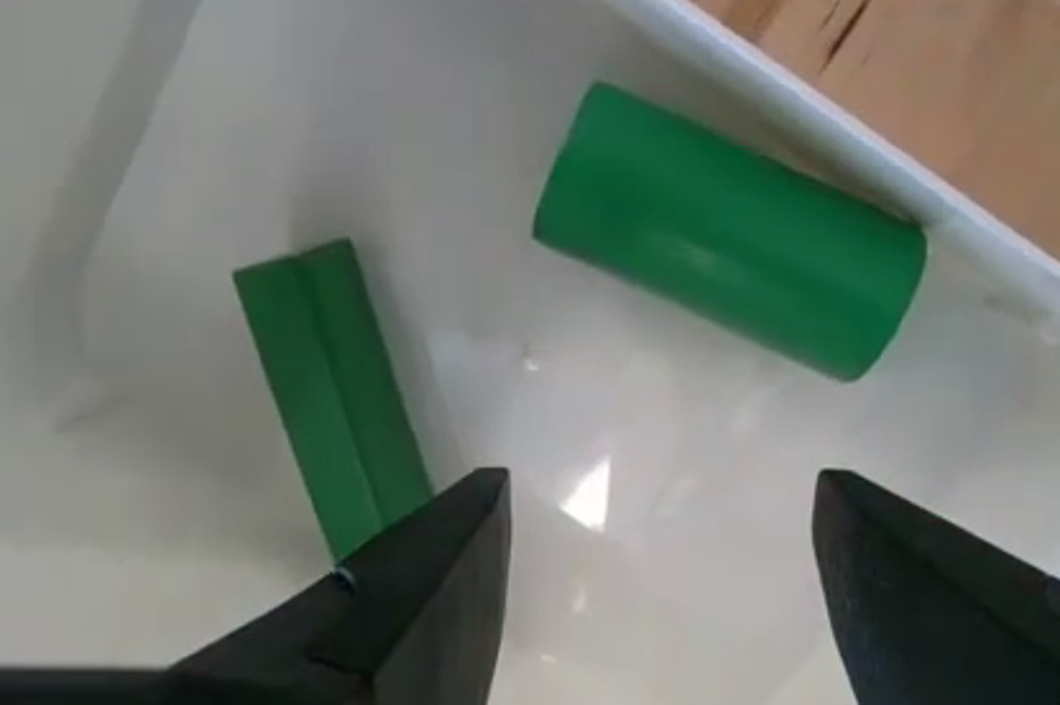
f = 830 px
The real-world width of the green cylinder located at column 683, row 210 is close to 2.7 centimeters.
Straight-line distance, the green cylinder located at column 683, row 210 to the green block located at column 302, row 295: 7.0 centimeters.
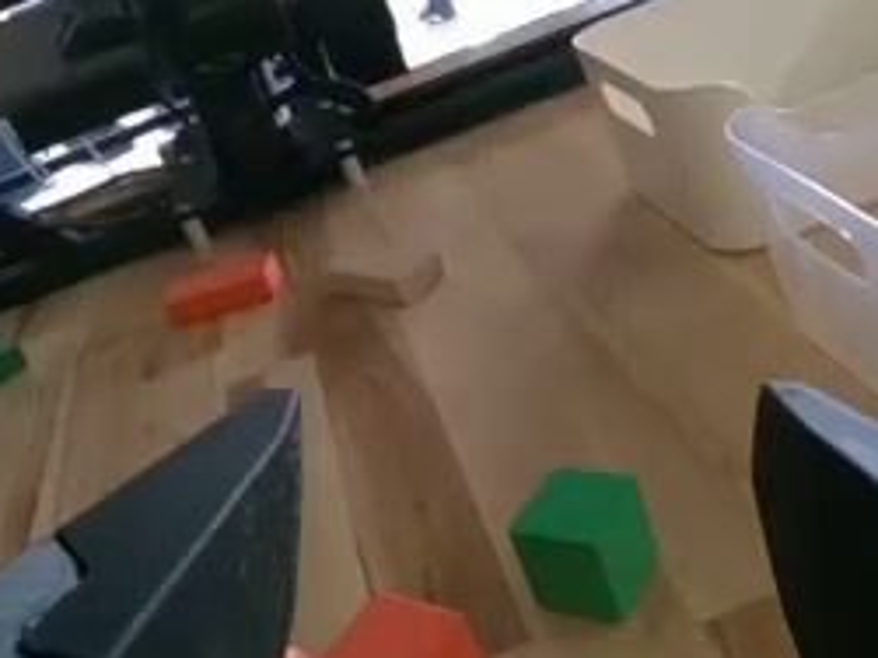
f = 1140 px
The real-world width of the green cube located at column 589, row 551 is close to 4.2 centimeters.
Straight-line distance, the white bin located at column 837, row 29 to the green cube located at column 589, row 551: 39.1 centimeters.
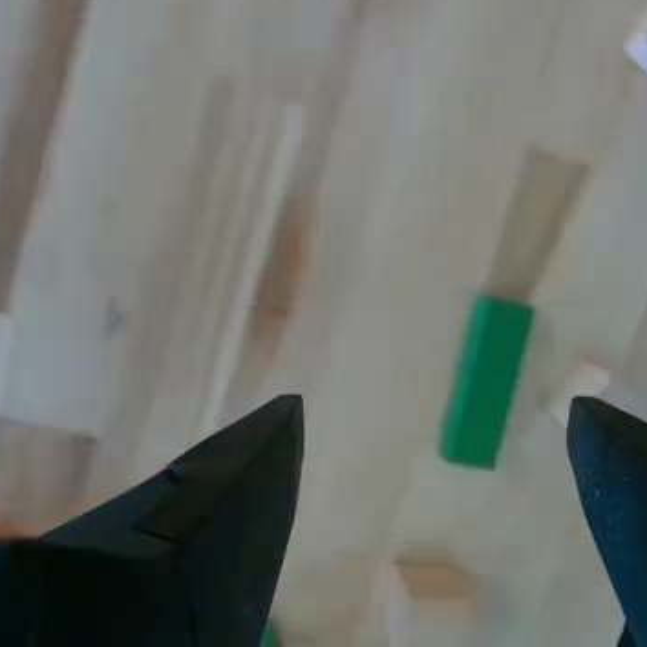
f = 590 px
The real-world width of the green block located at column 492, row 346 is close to 2.6 centimeters.
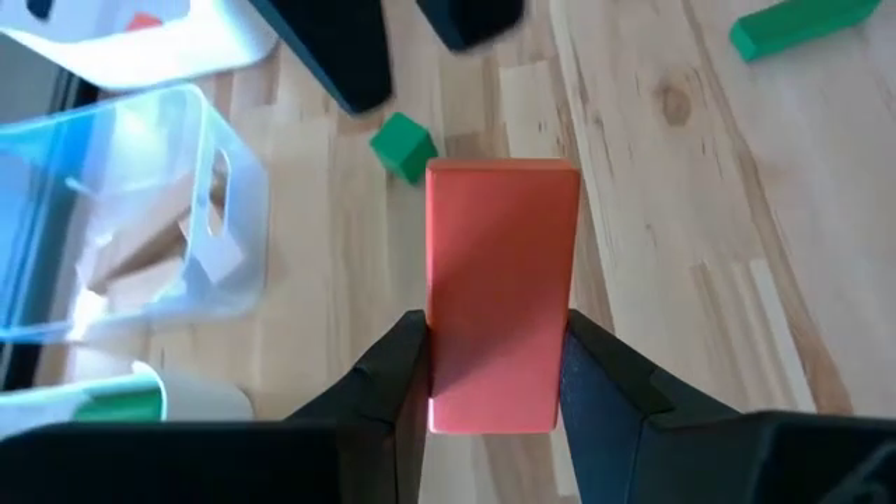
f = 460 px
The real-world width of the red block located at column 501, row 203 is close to 2.9 centimeters.
